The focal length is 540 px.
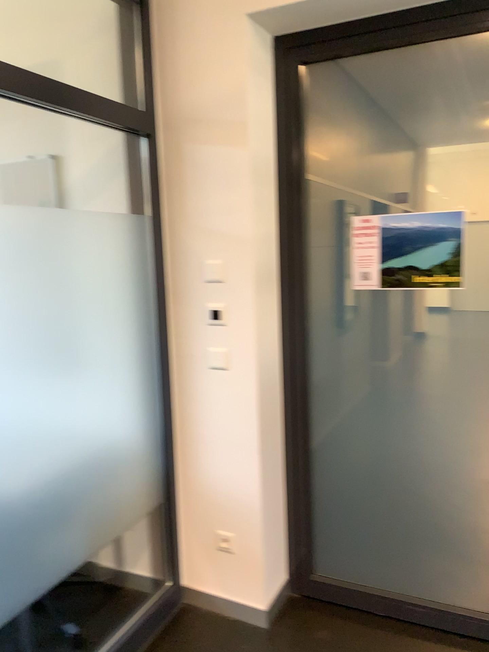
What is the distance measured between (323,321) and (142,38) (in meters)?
2.97

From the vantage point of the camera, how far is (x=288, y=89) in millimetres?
2219

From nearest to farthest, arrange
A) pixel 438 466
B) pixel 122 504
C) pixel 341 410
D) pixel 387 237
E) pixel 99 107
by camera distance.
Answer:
pixel 99 107
pixel 387 237
pixel 122 504
pixel 438 466
pixel 341 410

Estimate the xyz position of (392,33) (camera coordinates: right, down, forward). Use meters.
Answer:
(0.55, -1.06, 2.02)

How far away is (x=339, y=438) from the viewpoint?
443cm

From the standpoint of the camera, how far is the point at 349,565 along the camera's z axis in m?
2.70

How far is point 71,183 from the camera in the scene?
2402mm

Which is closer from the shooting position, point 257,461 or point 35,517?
point 35,517

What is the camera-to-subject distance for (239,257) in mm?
2123

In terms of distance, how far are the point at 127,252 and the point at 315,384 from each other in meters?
2.69

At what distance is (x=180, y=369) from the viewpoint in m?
2.30

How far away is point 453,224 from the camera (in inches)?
80.0

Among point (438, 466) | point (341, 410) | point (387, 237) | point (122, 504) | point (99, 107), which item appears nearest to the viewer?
point (99, 107)

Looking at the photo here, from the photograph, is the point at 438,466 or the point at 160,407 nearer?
the point at 160,407

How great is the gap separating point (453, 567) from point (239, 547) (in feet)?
3.71

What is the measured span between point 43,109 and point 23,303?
25.0 inches

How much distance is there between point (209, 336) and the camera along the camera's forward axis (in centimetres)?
221

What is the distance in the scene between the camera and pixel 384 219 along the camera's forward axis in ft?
7.06

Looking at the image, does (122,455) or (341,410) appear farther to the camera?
(341,410)

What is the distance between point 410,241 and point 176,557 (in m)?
1.71

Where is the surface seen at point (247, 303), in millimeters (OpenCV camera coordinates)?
(14, -62, 2146)

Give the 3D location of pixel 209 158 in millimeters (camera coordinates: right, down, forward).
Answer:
(-134, -624, 2107)

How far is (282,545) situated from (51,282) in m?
1.63
